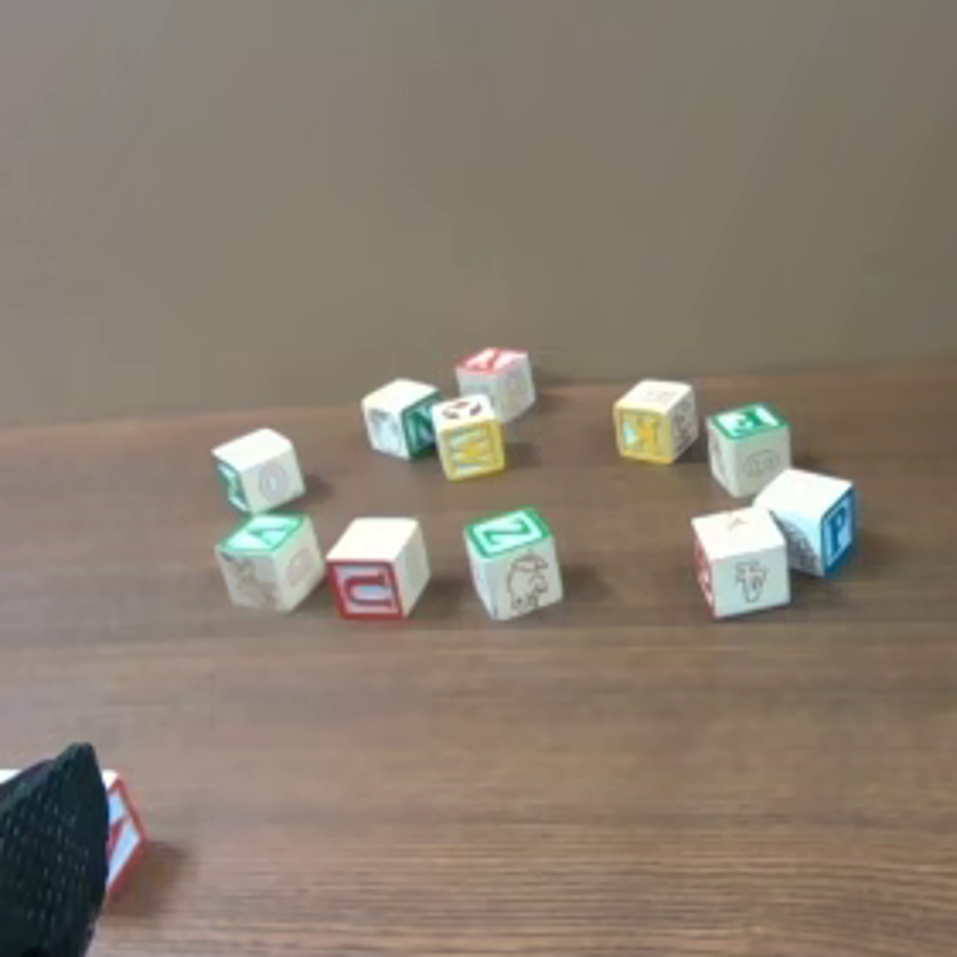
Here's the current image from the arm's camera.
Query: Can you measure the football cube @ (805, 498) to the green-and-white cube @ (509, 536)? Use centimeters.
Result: Around 11.9 cm.
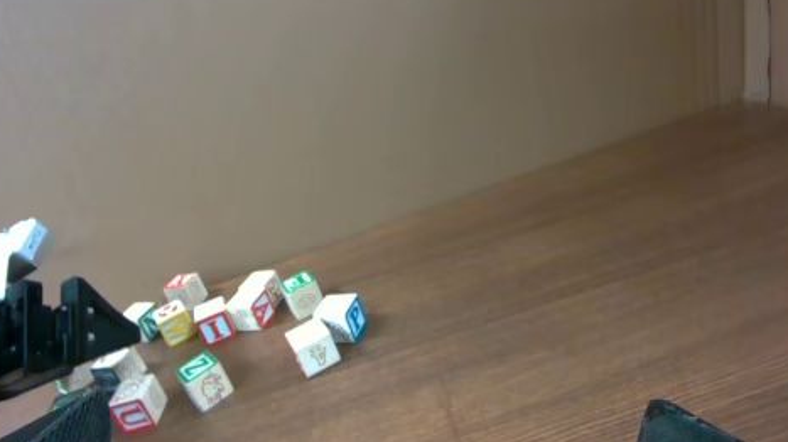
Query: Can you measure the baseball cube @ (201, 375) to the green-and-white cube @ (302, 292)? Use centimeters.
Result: Around 11.7 cm.
